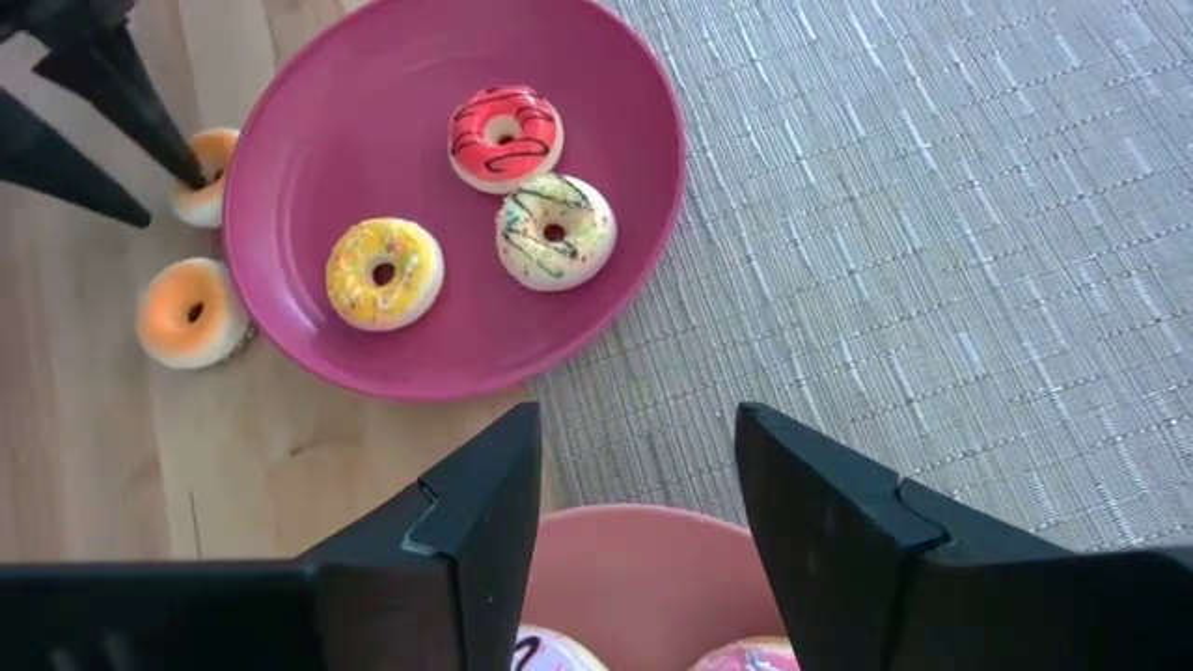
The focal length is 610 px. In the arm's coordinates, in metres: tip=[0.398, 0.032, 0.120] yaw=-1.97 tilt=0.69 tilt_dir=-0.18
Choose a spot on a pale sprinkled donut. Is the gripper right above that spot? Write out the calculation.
Pale sprinkled donut: pixel (556, 232)
Where the gripper would land: (682, 489)
Offset right in the image ≈ -0.046 m
Offset up in the image ≈ 0.100 m
Image right, in the arm's axes = (cos(yaw), sin(yaw)) = (cos(-1.97), sin(-1.97)) = (-0.389, -0.921)
Image up, in the arm's axes = (-sin(yaw), cos(yaw)) = (0.921, -0.389)
Move = offset right × image right + offset up × image up = -0.046 × (-0.389, -0.921) + 0.100 × (0.921, -0.389) = (0.110, 0.003) m
Target = tip + move = (0.398, 0.032) + (0.110, 0.003) = (0.508, 0.035) m
Distance to move = √(0.110² + 0.003²) = 0.110 m
Lined up (within 0.02 m)? 0.110 ≥ 0.02, so no
